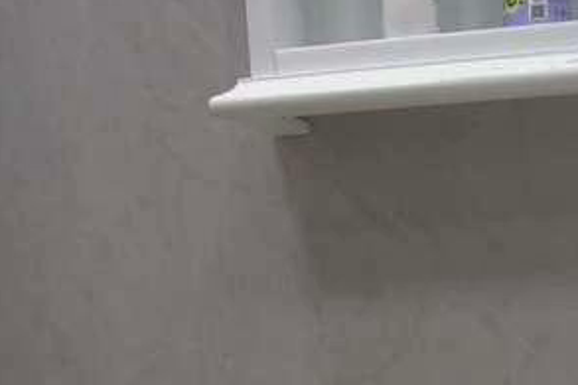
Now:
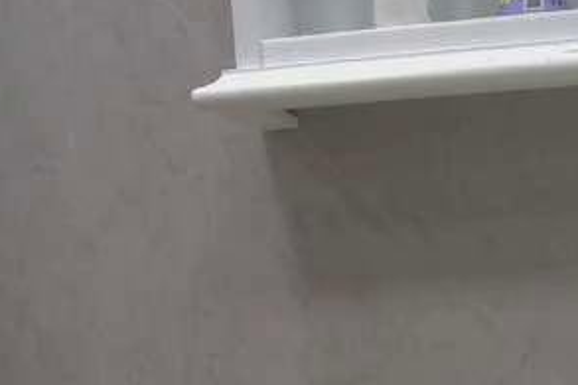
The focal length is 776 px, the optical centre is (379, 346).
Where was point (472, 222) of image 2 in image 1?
[478, 225]
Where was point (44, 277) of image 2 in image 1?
[61, 279]
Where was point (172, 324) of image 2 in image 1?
[186, 325]
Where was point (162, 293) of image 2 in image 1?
[176, 294]
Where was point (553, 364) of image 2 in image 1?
[557, 363]
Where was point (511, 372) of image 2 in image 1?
[517, 370]
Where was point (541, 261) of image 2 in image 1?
[545, 263]
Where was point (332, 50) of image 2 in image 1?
[344, 59]
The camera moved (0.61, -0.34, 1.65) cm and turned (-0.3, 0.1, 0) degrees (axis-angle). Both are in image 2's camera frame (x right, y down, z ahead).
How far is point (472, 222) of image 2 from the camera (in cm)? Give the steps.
Match in image 1: (478, 225)
Lens distortion: small
With the camera's turn undone = (478, 225) rotated by (0.3, -0.1, 0) degrees = (477, 221)
Parallax in x = 477 - 472 = 5 px, too small to triangulate
Depth ~ 56.3 cm
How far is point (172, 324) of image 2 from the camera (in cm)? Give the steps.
Match in image 1: (186, 325)
Lens distortion: small
With the camera's turn undone = (186, 325) rotated by (0.3, -0.1, 0) degrees = (185, 321)
Parallax in x = 185 - 172 = 13 px
Pixels from centre = 185 - 379 = -194 px
Depth = (focal length * move right - pixels from centre * move ahead) / parallax = (776 * 0.61 - (-194) * 1.65) / 13 = (473.36 - (-320.1)) / 13 = 793.46 / 13 = 61.0 cm
